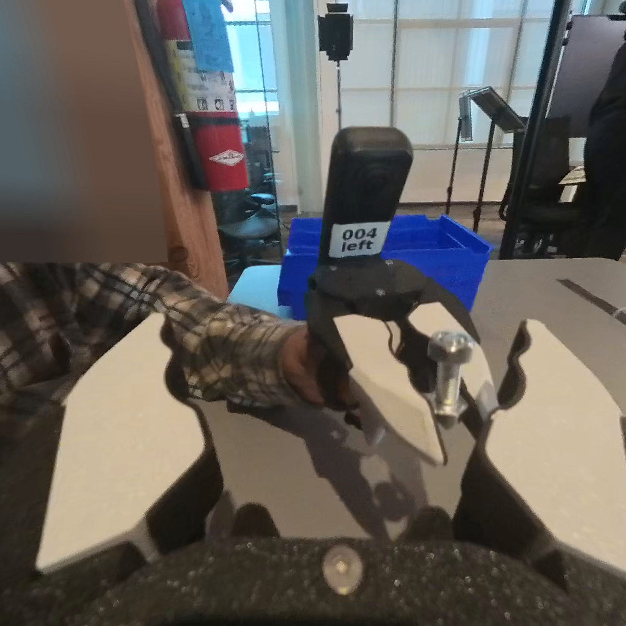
The z-distance from the camera to the spot at pixel column 570, row 215 is 6.7 ft.
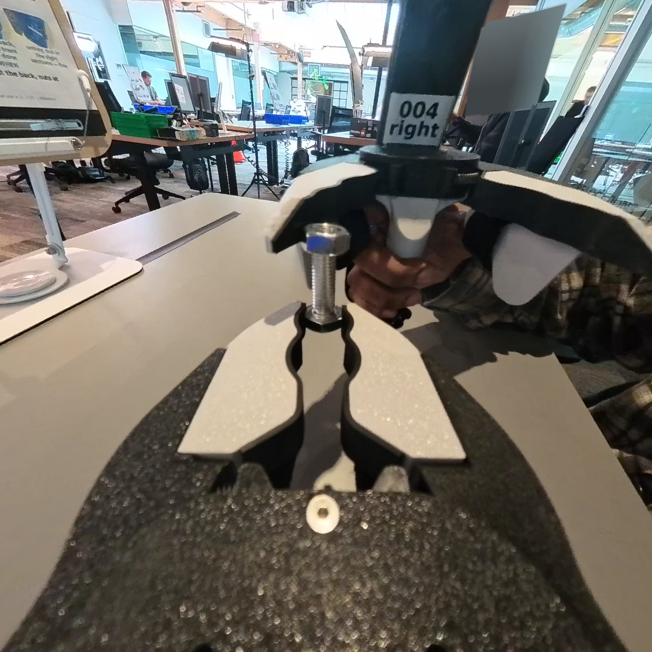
The z-distance from the camera to the spot at pixel column 65, row 392 is 0.8 ft.
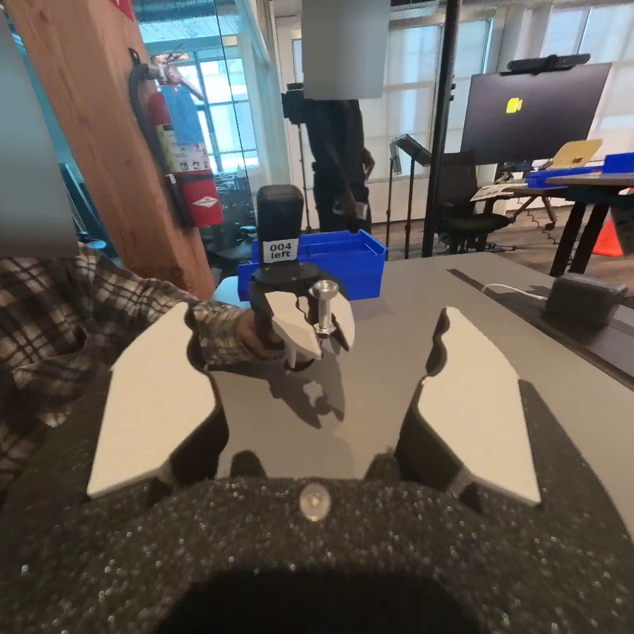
The z-distance from the camera to the spot at pixel column 216, row 469 is 0.8 ft.
